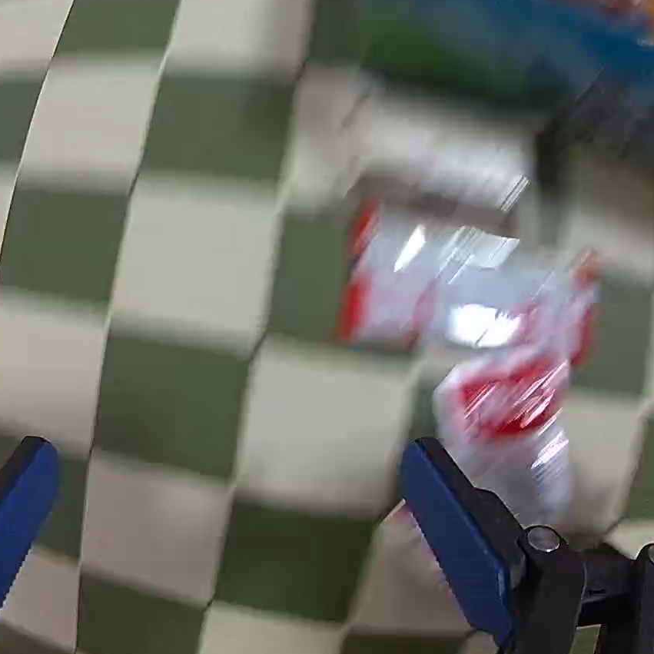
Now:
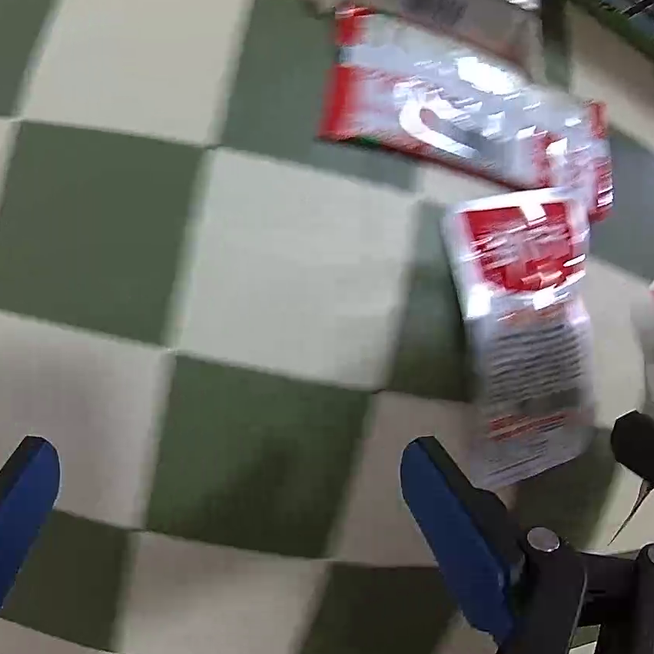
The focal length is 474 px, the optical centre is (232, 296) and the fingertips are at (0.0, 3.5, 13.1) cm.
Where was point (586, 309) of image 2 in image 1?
[567, 436]
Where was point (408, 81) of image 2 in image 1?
[412, 272]
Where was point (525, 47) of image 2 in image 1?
[518, 217]
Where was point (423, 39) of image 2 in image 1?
[427, 230]
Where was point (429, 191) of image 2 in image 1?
[430, 359]
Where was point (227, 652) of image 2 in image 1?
out of view
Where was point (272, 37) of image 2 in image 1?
[304, 228]
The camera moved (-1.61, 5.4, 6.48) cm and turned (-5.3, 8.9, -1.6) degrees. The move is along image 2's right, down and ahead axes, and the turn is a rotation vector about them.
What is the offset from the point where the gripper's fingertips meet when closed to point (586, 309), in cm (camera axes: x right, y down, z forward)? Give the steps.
Same point in image 1: (567, 436)
Lens distortion: large, but it has little effect on this depth
Corrected for the turn = (567, 436) rotated by (5.3, -8.9, 1.6) degrees = (458, 387)
Disparity in x = 458 − 586 = -128 px
Pixels from centre = 458 − 232 = 226 px
Depth = (focal length × move right − pixels from centre × move ahead) / disparity = (474 × (-1.61) − 226 × 6.48) / (-128) = (-763.14 − 1464.48) / (-128) = -2227.62 / (-128) = 17.4 cm
Right of the camera ≈ 16.4 cm
Down from the camera ≈ 0.6 cm
From the fingertips = (right, down, depth) − fingertips = (16.4, 0.6, 17.4) − (0.0, 3.5, 13.1) = (16.4, -2.9, 4.3) cm
Would the fingertips close on that exact spot? no
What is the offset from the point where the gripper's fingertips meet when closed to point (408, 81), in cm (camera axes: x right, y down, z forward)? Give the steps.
Same point in image 1: (412, 272)
Lens distortion: too large to triangulate
Estimated depth ≈ 16.7 cm
Right of the camera ≈ 7.1 cm
Down from the camera ≈ -8.6 cm
From the fingertips = (right, down, depth) − fingertips = (7.1, -8.6, 16.7) − (0.0, 3.5, 13.1) = (7.1, -12.1, 3.6) cm
Would the fingertips close on that exact spot? no
